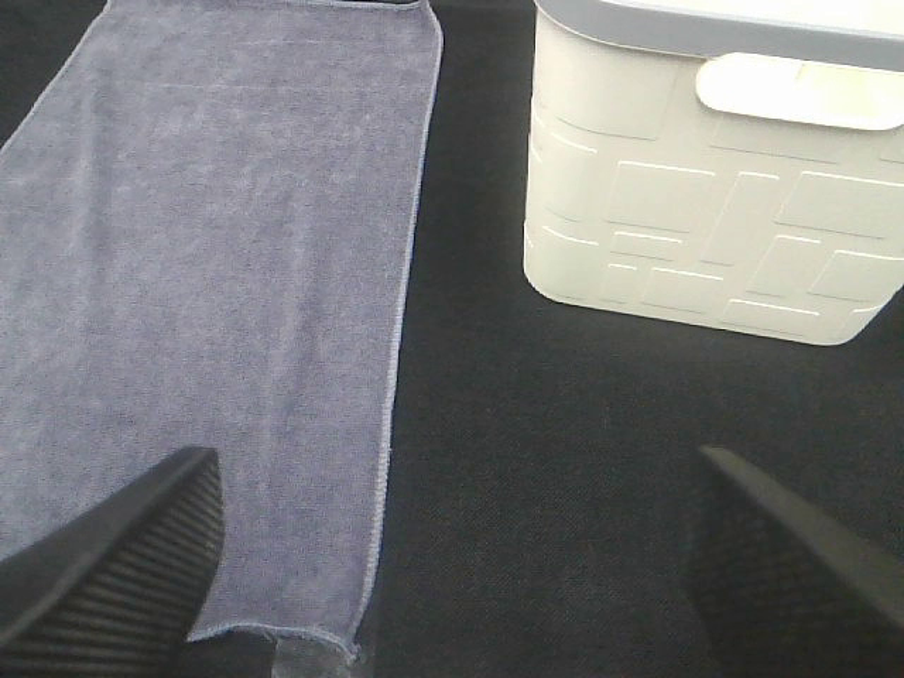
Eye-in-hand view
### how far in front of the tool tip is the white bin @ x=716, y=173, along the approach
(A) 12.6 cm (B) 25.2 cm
(B) 25.2 cm

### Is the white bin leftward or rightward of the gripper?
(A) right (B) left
(A) right

